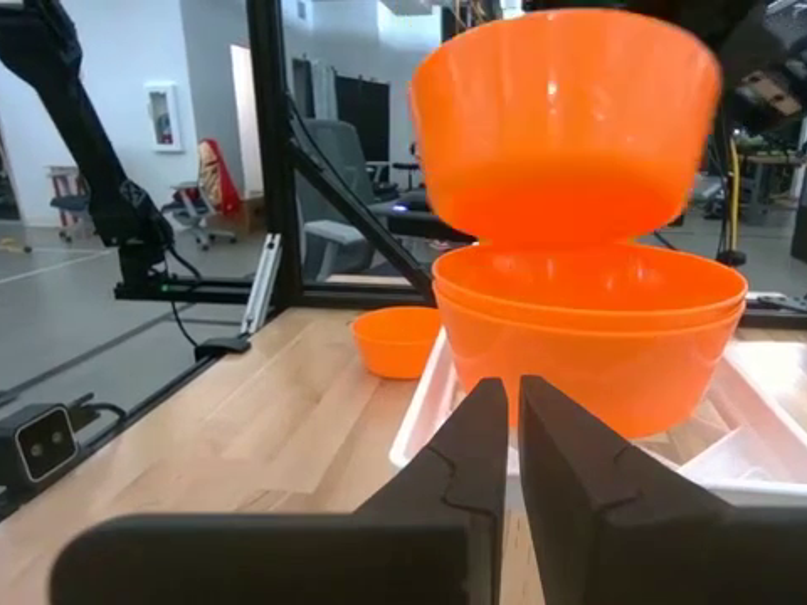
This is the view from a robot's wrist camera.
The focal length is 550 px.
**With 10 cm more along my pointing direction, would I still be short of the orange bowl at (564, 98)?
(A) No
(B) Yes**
(A)

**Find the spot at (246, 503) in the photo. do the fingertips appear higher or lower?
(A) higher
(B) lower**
(A)

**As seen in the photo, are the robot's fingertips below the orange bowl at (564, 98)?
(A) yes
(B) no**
(A)

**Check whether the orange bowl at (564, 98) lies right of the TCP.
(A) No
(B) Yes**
(B)

